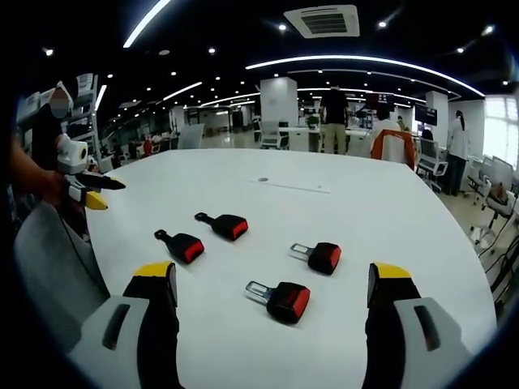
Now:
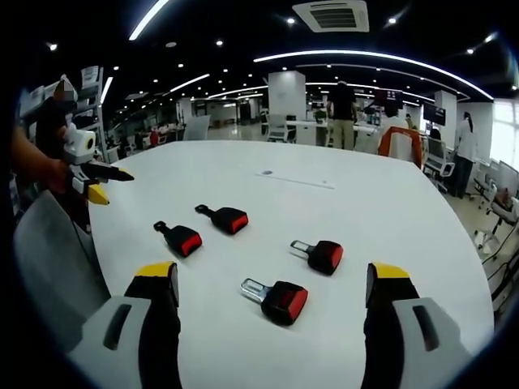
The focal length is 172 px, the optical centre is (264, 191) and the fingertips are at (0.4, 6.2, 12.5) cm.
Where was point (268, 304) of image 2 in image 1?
[274, 303]
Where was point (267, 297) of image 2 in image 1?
[271, 297]
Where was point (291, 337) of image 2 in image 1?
[295, 335]
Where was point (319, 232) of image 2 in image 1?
[317, 234]
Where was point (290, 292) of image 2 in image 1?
[294, 292]
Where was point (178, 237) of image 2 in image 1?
[180, 244]
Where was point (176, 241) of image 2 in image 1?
[178, 248]
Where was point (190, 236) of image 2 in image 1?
[193, 243]
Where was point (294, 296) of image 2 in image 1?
[298, 295]
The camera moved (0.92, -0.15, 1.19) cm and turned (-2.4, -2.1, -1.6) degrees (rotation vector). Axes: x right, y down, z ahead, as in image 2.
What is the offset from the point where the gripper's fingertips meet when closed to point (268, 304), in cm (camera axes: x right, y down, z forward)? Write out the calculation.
Match in image 1: (274, 303)
Lens distortion: too large to triangulate
Depth ≈ 17.2 cm
Right of the camera ≈ 0.5 cm
Down from the camera ≈ 13.4 cm
From the fingertips = (right, down, depth) - fingertips = (0.5, 13.4, 17.2) - (0.4, 6.2, 12.5) = (0.1, 7.2, 4.7) cm
Is that point where the fingertips would close? no
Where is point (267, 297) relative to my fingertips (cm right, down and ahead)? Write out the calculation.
Match in image 1: (271, 297)
Lens distortion: too large to triangulate
Depth ≈ 18.3 cm
Right of the camera ≈ 0.3 cm
Down from the camera ≈ 13.1 cm
From the fingertips = (right, down, depth) - fingertips = (0.3, 13.1, 18.3) - (0.4, 6.2, 12.5) = (-0.1, 6.9, 5.8) cm
Is that point where the fingertips would close? no
